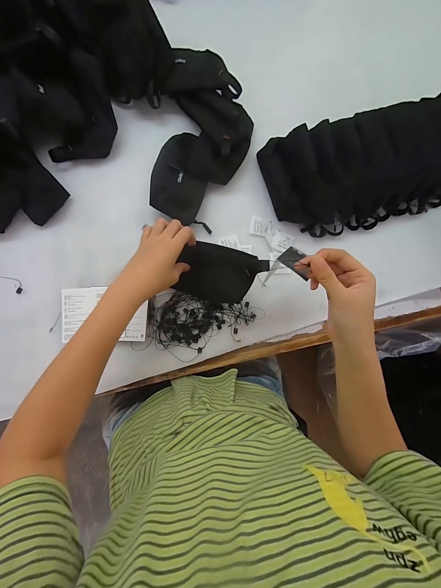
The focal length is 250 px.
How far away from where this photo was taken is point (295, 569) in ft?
0.599

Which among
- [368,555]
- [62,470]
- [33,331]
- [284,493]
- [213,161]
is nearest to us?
[368,555]

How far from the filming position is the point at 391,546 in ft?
0.630

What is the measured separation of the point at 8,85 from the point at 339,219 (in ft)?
2.067

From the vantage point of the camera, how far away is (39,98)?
433 millimetres

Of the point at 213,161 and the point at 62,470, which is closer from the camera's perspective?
the point at 62,470

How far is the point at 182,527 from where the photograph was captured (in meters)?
0.207

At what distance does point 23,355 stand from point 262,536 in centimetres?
43.8

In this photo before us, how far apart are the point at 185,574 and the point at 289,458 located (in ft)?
0.486

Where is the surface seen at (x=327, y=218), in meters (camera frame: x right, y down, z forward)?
(0.215, -0.151, 0.495)

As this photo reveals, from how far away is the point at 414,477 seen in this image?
0.932 ft

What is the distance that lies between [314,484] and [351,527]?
1.63 inches

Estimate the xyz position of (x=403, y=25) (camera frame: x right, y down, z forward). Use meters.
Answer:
(0.409, -0.599, 0.551)

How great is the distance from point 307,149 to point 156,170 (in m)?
0.280

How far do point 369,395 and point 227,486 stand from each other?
0.197m

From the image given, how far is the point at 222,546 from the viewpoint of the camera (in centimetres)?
19.5

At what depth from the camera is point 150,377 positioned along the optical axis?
16.88 inches

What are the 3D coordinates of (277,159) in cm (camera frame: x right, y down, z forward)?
(11.3, -26.5, 48.4)

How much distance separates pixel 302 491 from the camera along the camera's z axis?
0.773 feet

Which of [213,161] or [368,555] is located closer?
[368,555]

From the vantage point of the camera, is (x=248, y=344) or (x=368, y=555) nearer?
(x=368, y=555)

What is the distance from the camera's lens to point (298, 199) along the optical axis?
0.457 metres

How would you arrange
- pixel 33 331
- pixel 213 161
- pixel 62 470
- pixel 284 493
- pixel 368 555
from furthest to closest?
pixel 213 161, pixel 33 331, pixel 62 470, pixel 284 493, pixel 368 555
